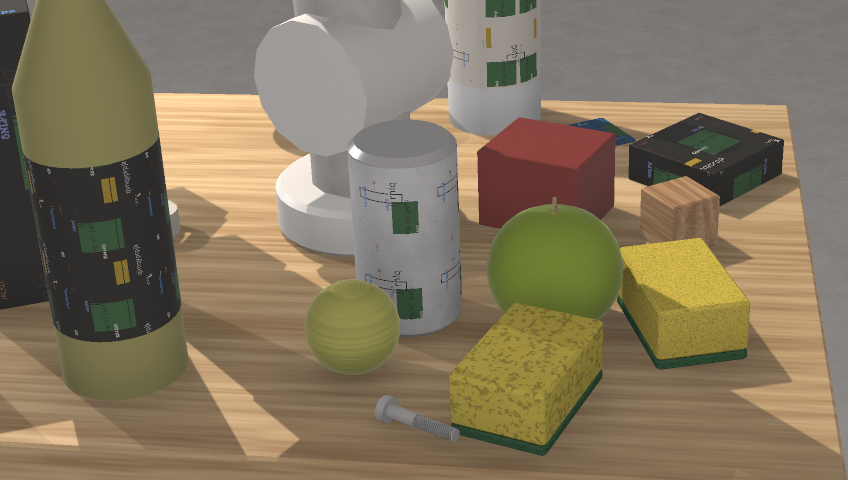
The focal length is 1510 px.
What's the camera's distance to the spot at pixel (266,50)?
around 1.003 meters

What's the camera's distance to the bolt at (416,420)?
around 0.837 meters

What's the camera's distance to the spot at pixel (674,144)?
around 1.110 meters

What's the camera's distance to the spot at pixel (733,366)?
around 0.892 meters

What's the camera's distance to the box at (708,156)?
around 1.089 meters

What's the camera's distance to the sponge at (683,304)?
around 0.880 meters

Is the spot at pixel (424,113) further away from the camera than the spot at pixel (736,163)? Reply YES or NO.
YES

